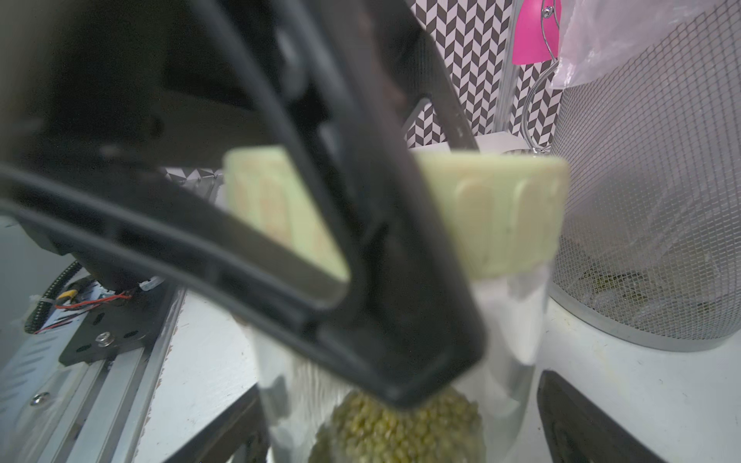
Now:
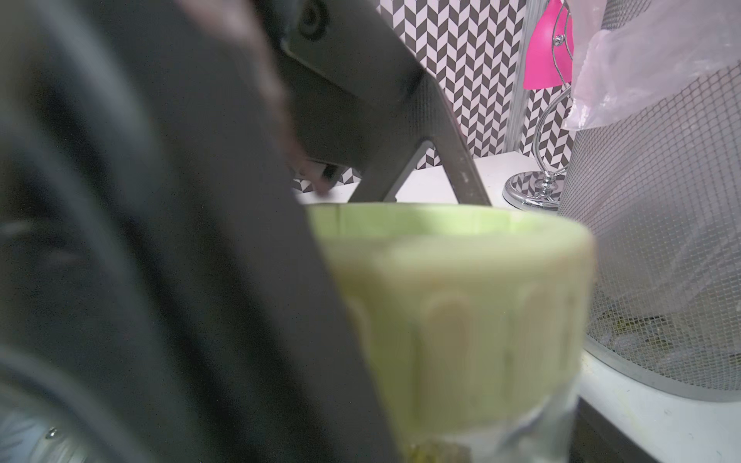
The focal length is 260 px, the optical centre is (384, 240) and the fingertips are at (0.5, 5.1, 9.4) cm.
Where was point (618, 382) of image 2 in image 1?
[597, 338]
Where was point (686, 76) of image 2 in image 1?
[666, 23]
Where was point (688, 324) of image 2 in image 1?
[661, 276]
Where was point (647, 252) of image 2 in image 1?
[626, 207]
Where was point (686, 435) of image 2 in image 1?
[656, 380]
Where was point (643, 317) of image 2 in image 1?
[621, 273]
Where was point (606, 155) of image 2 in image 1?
[589, 114]
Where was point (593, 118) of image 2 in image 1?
[578, 75]
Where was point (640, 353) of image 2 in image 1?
[618, 308]
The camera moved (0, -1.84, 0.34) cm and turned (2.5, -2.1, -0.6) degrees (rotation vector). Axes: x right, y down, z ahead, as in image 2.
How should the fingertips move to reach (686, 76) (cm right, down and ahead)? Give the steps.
Match in image 1: (666, 23)
Lens distortion: small, but non-square pixels can throw off triangulation
Depth: about 11.9 cm
Right of the camera: about 13.8 cm
Down from the camera: about -7.1 cm
From the fingertips = (right, down, depth) - fingertips = (13.8, -7.1, 11.9) - (0.5, 5.1, 9.4) = (13.3, -12.2, 2.5) cm
Is that point where the fingertips would close? no
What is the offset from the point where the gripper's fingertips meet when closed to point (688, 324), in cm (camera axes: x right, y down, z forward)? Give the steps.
Match in image 1: (661, 276)
Lens distortion: small, but non-square pixels can throw off triangulation
Depth: about 16.9 cm
Right of the camera: about 19.8 cm
Down from the camera: about 5.1 cm
From the fingertips = (right, down, depth) - fingertips = (19.8, 5.1, 16.9) - (0.5, 5.1, 9.4) = (19.3, 0.0, 7.5) cm
Is that point where the fingertips would close? no
